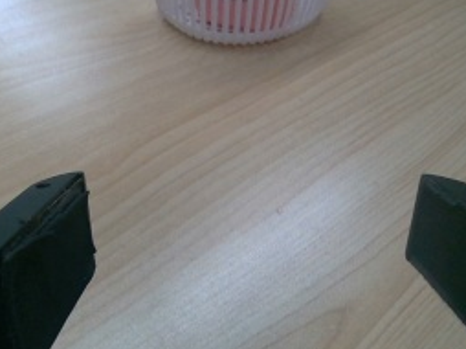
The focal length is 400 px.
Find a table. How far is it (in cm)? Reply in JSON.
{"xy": [222, 208], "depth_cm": 19.5}
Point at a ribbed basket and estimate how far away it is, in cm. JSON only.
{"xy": [244, 8], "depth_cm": 24.3}
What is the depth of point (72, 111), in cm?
22.9
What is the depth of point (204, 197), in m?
0.20
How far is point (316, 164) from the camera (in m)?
0.21
